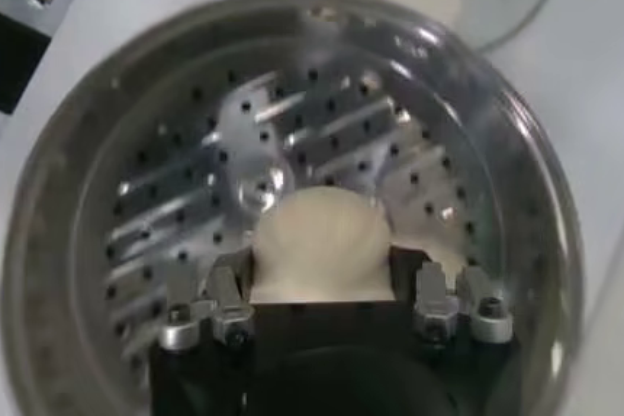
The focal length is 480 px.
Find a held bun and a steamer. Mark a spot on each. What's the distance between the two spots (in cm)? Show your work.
Held bun: at (321, 247), depth ~ 22.6 cm
Steamer: at (176, 196), depth ~ 31.6 cm
Difference in the image plane ~ 9.5 cm
Depth difference = 31.6 - 22.6 = 9.0 cm
Distance = sqrt(difference in the image plane**2 + depth difference**2) = sqrt(9.5**2 + 9.0**2) = 13.1 cm
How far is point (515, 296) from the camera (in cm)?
29.1
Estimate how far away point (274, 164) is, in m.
0.324
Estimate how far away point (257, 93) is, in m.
0.326
